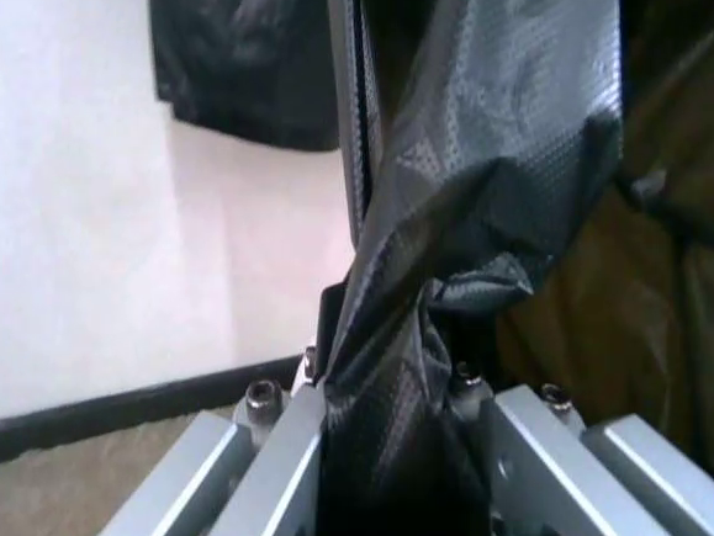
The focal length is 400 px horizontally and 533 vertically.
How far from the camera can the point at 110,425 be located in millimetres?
495

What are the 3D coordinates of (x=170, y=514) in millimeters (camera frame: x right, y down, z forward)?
(-29, 29, 61)

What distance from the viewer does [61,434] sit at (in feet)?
1.538

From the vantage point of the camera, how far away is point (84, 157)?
335mm

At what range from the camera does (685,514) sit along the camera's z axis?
6.3 cm

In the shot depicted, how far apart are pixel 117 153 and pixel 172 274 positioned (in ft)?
0.382

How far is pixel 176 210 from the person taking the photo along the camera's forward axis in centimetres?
39.4

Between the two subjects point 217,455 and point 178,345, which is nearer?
point 217,455

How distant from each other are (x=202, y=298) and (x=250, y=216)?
0.326 feet

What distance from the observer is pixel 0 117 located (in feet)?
0.978

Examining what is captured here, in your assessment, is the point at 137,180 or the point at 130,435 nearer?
the point at 137,180

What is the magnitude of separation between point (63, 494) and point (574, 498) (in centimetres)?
56.4

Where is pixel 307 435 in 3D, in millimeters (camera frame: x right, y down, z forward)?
(-10, 25, 77)

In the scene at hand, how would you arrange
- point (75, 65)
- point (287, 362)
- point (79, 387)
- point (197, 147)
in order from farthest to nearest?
point (287, 362) → point (79, 387) → point (197, 147) → point (75, 65)

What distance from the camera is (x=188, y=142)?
365 millimetres

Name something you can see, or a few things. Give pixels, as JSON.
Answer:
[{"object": "bag", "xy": [471, 164]}]

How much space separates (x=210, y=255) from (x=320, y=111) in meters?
0.214

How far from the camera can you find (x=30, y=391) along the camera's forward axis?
1.410 ft
